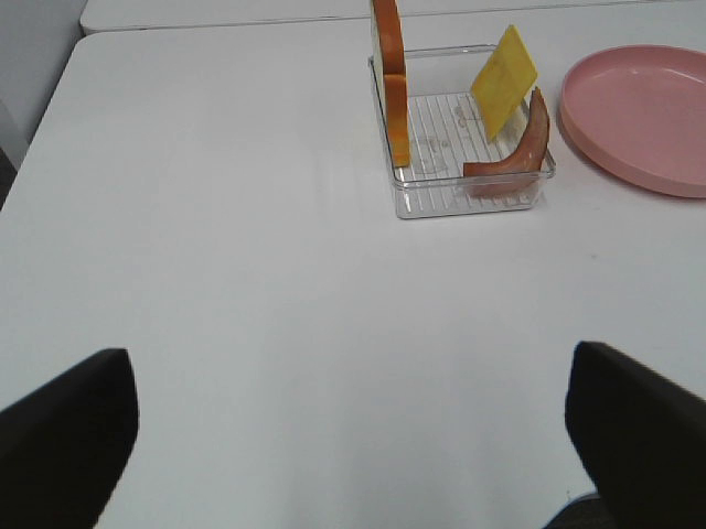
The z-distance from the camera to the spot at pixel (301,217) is 0.48 m.
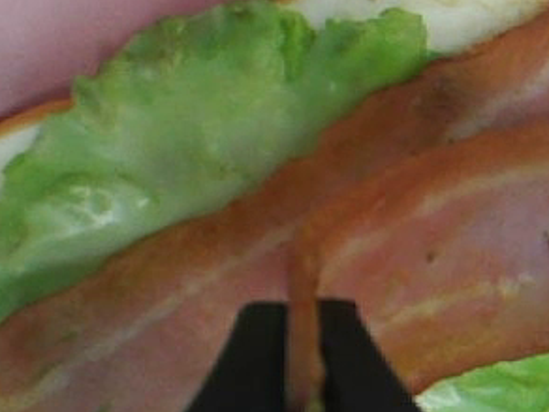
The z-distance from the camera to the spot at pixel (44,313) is 0.16 m.
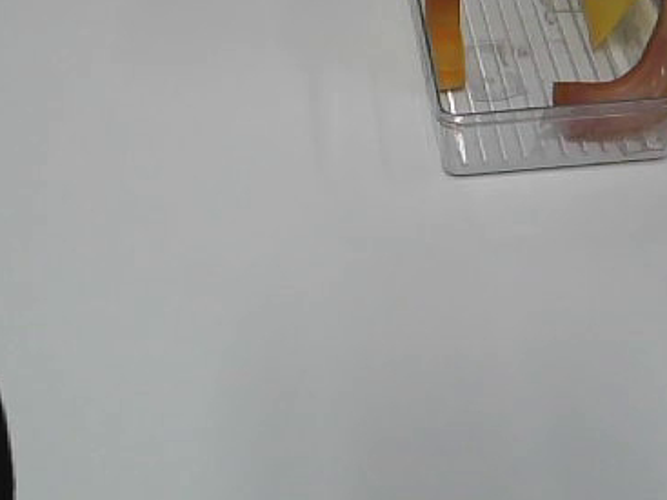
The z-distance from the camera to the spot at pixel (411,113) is 0.50 m.
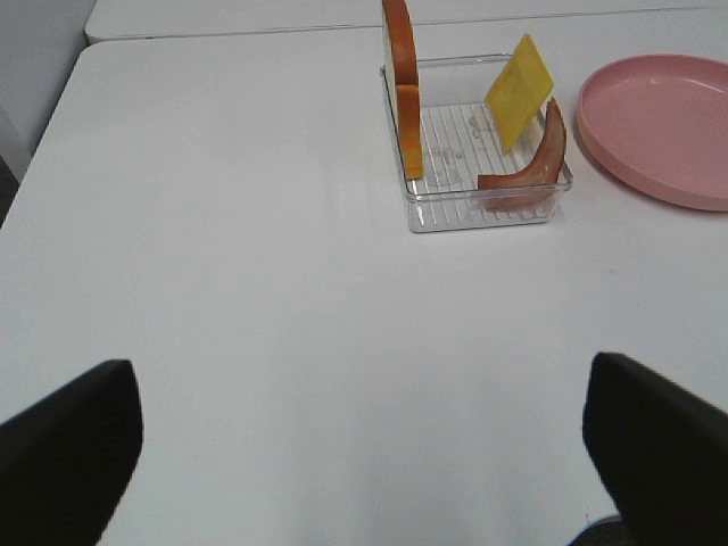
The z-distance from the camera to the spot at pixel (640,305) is 0.43 m.
